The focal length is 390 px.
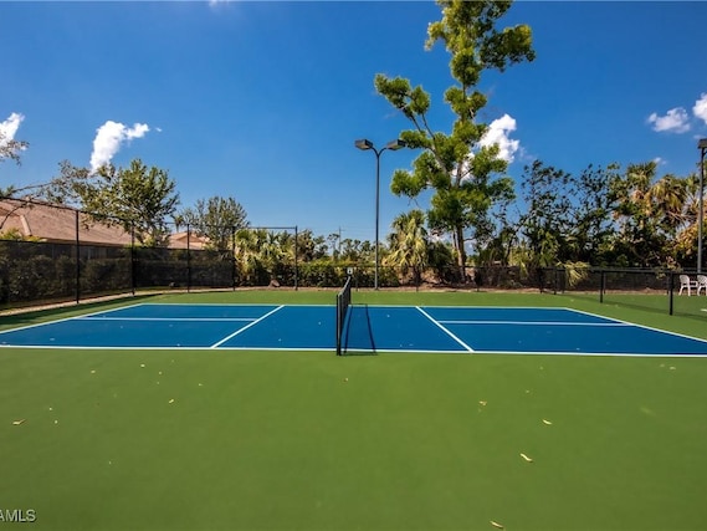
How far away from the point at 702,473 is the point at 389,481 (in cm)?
219

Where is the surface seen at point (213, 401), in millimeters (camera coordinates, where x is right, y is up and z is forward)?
(-1447, -1396, 3950)

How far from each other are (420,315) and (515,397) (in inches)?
259

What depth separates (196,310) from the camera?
37.5ft

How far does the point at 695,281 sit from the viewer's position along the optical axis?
672 inches

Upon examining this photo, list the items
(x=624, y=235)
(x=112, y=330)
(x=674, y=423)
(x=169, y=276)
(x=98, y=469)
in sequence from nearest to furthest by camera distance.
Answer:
(x=98, y=469) < (x=674, y=423) < (x=112, y=330) < (x=169, y=276) < (x=624, y=235)

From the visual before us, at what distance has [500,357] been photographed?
233 inches

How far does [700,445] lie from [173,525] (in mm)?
3891

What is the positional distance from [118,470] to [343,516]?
162 centimetres

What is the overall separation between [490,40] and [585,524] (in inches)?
892

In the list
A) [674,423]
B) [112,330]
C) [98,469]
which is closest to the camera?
[98,469]

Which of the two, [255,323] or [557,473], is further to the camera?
[255,323]

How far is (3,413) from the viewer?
3.58 m

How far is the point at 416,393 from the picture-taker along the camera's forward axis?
13.9 feet

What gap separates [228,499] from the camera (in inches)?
91.3

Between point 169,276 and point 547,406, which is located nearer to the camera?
point 547,406

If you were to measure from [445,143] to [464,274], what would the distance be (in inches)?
258

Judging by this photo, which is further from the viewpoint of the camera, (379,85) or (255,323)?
(379,85)

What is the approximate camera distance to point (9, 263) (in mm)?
10232

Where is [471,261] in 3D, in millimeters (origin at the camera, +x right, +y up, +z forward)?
(6130, 189, 20123)

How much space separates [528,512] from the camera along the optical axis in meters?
2.25

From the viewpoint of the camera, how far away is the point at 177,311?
11098 mm

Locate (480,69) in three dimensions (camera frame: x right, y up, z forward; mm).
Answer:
(6453, 9999, 19740)
